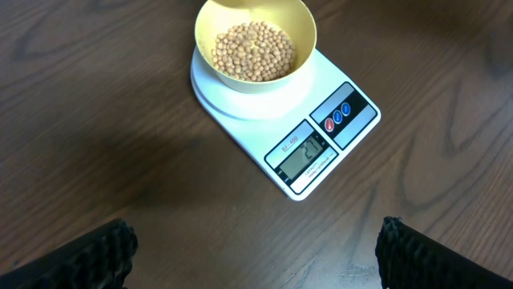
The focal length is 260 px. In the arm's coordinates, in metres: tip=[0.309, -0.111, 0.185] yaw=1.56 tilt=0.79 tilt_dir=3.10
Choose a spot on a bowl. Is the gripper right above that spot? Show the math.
Bowl: pixel (223, 13)
Spot straight below the gripper: (251, 236)
Offset right in the image: about -0.033 m
Offset up in the image: about 0.223 m
Image right, in the arm's axes = (cos(yaw), sin(yaw)) = (cos(1.56), sin(1.56)) = (0.011, 1.000)
Image up, in the arm's axes = (-sin(yaw), cos(yaw)) = (-1.000, 0.011)
Move = offset right * image right + offset up * image up = -0.033 * (0.011, 1.000) + 0.223 * (-1.000, 0.011) = (-0.223, -0.031) m
New position = tip + move = (0.309, -0.111) + (-0.223, -0.031) = (0.086, -0.142) m
Length of the move = sqrt((-0.223)^2 + (-0.031)^2) = 0.225 m
Lined up (within 0.02 m)? 0.225 >= 0.02, so no
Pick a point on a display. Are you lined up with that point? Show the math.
Display: pixel (309, 149)
Spot straight below the gripper: (251, 236)
Offset right in the image: about 0.062 m
Offset up in the image: about 0.091 m
Image right, in the arm's axes = (cos(yaw), sin(yaw)) = (cos(1.56), sin(1.56)) = (0.011, 1.000)
Image up, in the arm's axes = (-sin(yaw), cos(yaw)) = (-1.000, 0.011)
Move = offset right * image right + offset up * image up = 0.062 * (0.011, 1.000) + 0.091 * (-1.000, 0.011) = (-0.090, 0.063) m
New position = tip + move = (0.309, -0.111) + (-0.090, 0.063) = (0.219, -0.048) m
Length of the move = sqrt((-0.090)^2 + 0.063^2) = 0.110 m
Lined up (within 0.02 m)? 0.110 >= 0.02, so no
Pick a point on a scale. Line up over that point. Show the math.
Scale: pixel (298, 125)
Spot straight below the gripper: (251, 236)
Offset right in the image: about 0.051 m
Offset up in the image: about 0.118 m
Image right, in the arm's axes = (cos(yaw), sin(yaw)) = (cos(1.56), sin(1.56)) = (0.011, 1.000)
Image up, in the arm's axes = (-sin(yaw), cos(yaw)) = (-1.000, 0.011)
Move = offset right * image right + offset up * image up = 0.051 * (0.011, 1.000) + 0.118 * (-1.000, 0.011) = (-0.117, 0.052) m
New position = tip + move = (0.309, -0.111) + (-0.117, 0.052) = (0.192, -0.059) m
Length of the move = sqrt((-0.117)^2 + 0.052^2) = 0.128 m
Lined up before moving (within 0.02 m)? 0.128 >= 0.02, so no
